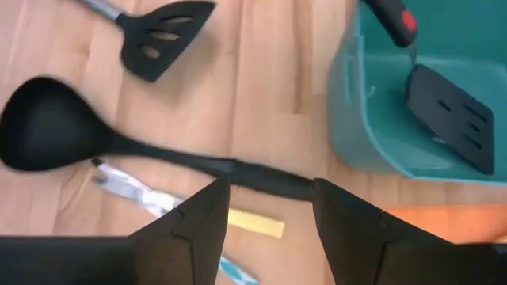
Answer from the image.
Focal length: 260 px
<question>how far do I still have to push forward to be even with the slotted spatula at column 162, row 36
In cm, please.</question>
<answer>22.7 cm.</answer>
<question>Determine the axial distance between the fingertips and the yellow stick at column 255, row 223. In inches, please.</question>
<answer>5.2 in.</answer>
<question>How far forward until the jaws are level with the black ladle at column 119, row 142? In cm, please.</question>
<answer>16.7 cm.</answer>
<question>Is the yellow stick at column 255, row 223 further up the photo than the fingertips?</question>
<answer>No.</answer>
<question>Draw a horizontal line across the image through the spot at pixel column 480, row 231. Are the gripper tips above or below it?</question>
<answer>Above.</answer>
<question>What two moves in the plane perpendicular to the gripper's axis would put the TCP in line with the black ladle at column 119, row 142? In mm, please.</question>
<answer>156 mm left, then 41 mm down.</answer>
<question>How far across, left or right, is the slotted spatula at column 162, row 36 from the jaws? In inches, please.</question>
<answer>4.5 in left.</answer>
